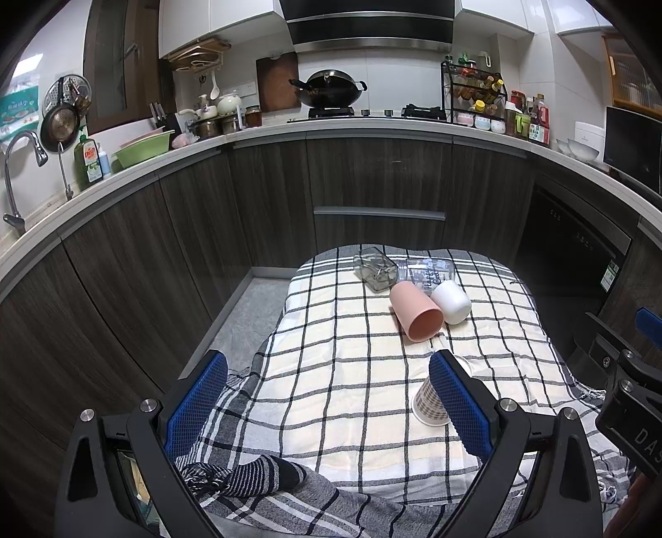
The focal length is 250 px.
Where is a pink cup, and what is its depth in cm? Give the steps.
Location: (405, 303)
Edge pixels: (398, 318), (432, 300)
Size in pixels = sqrt((432 - 398)^2 + (318 - 300)^2) = 38 px
True size: about 6.6 cm
Distance = focal length * true size / size in pixels = 250 * 6.6 / 38 = 43.4 cm
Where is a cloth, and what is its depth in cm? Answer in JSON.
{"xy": [327, 391], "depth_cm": 36.2}
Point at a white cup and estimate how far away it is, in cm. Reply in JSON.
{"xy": [447, 296], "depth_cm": 43.7}
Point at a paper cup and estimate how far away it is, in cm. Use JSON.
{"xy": [428, 408], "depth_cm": 28.7}
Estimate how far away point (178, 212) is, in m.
0.767
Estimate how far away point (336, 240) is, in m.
1.185
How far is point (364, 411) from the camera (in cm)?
32.9
